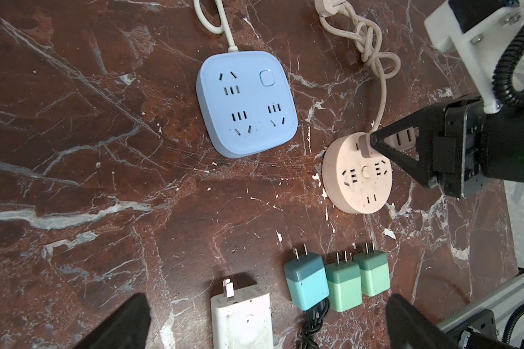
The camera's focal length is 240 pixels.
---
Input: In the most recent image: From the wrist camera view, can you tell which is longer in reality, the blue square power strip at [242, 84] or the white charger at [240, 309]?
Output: blue square power strip
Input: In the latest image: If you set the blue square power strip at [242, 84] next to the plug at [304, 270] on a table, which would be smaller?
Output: plug
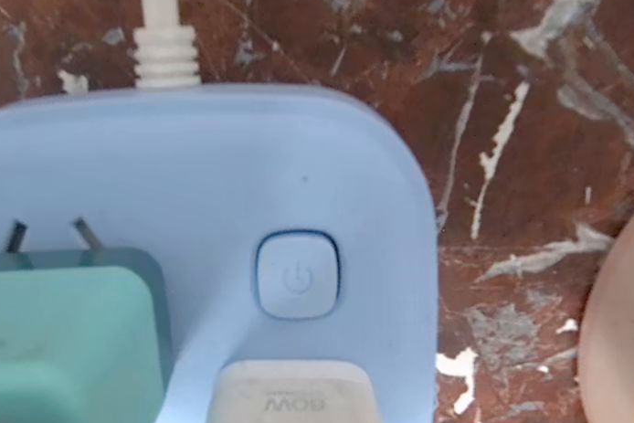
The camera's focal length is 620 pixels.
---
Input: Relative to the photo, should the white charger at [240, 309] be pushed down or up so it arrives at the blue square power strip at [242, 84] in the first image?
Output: up
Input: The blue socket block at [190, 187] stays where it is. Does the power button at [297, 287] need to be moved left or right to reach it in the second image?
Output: left
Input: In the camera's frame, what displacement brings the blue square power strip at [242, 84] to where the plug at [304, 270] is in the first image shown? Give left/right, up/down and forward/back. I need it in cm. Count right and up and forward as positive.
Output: [+6.6, -18.5, +1.6]
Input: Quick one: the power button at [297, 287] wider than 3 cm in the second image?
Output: Nope
